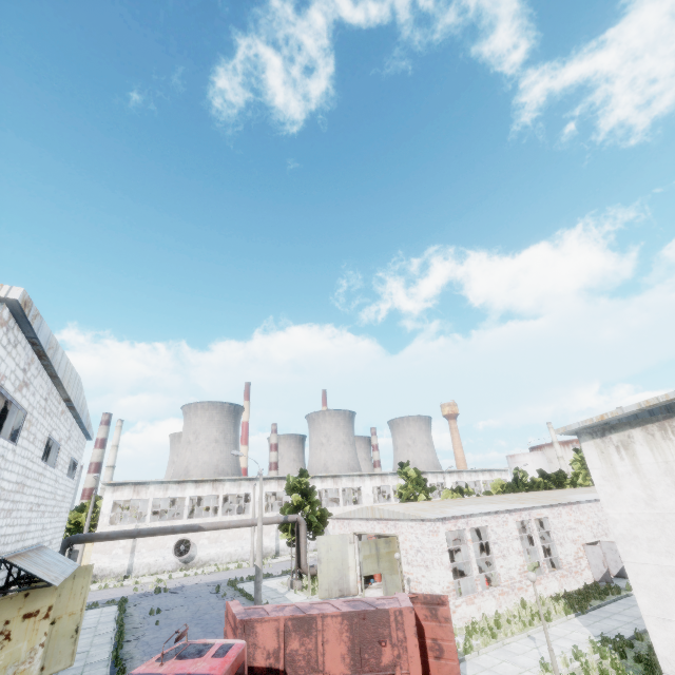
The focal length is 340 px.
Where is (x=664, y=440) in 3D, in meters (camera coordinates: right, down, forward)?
(9.98, 3.13, 10.28)

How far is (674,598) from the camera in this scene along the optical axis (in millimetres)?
9594

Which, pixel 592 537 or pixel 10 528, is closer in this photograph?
pixel 10 528

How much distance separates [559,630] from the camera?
16.2 meters

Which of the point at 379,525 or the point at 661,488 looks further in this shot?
the point at 379,525

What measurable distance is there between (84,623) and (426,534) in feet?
77.3

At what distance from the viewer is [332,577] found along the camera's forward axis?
2445cm

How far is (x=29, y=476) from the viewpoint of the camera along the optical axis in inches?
470

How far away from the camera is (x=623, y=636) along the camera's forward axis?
1414 cm

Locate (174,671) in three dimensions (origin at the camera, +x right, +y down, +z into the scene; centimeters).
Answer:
(-366, 750, 759)

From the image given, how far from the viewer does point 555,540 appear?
76.2 ft

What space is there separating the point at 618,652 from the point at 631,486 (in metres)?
8.05

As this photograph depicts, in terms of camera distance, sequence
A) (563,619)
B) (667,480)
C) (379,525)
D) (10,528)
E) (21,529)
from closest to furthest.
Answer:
(667,480), (10,528), (21,529), (563,619), (379,525)

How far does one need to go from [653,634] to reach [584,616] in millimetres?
10378

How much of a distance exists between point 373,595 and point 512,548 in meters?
10.1

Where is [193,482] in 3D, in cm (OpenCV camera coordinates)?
(-1861, 1875, 4362)

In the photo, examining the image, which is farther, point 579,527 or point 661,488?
point 579,527

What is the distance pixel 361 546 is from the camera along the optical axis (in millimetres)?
20484

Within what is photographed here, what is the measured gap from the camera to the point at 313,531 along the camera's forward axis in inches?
1236

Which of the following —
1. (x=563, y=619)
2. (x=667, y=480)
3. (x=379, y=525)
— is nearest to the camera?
(x=667, y=480)

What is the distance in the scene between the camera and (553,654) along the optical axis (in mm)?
11273

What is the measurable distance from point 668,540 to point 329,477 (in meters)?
46.8

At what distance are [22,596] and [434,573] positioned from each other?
59.0ft
